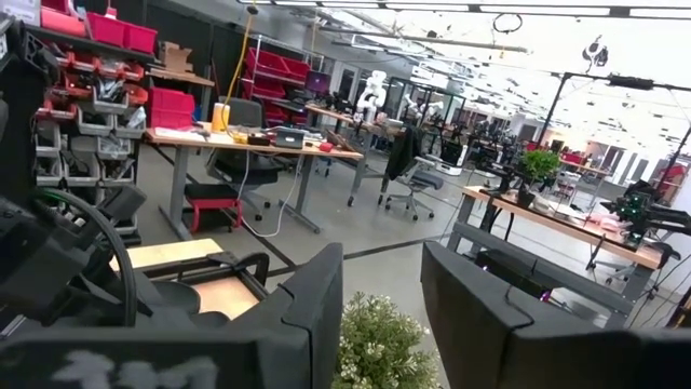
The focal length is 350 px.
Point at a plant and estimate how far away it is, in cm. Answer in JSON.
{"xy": [541, 161], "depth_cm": 248.6}
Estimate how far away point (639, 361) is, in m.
0.036
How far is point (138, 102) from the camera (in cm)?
193.8
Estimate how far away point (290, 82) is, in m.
5.248
